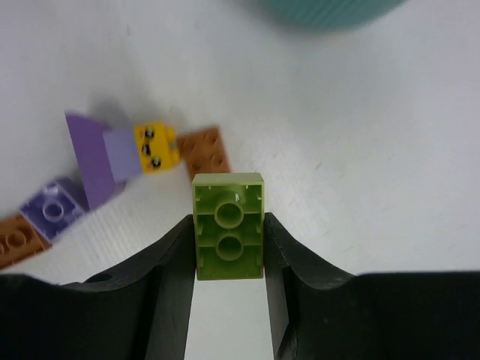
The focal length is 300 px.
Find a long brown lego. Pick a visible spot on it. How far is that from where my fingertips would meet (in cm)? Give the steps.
Where the fingertips would meet: at (231, 220), depth ≈ 14.9 cm
Long brown lego: at (200, 148), depth ≈ 21.6 cm
Forward = object depth − fingertip depth = 21.6 − 14.9 = 6.7 cm
Right of the fingertips ≈ -2.5 cm
Down from the fingertips ≈ -4.4 cm
Distance = √(forward² + right² + down²) = √(6.7² + (-2.5)² + (-4.4)²) = 8.4 cm
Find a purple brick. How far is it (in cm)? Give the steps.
Position in the image: (57, 205)
Edge pixels: (40, 189), (72, 223)
Apparent size = √((72 − 40)² + (223 − 189)²) = 47 px
Actual size ≈ 3.0 cm
Distance = focal length × actual size ÷ apparent size = 300 × 3.0 ÷ 47 = 19.1 cm
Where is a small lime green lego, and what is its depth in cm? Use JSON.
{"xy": [229, 200], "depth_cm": 13.0}
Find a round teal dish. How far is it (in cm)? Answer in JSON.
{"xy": [313, 14], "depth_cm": 18.8}
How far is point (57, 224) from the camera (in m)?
0.199
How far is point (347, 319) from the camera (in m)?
0.038
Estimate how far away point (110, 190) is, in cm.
19.0
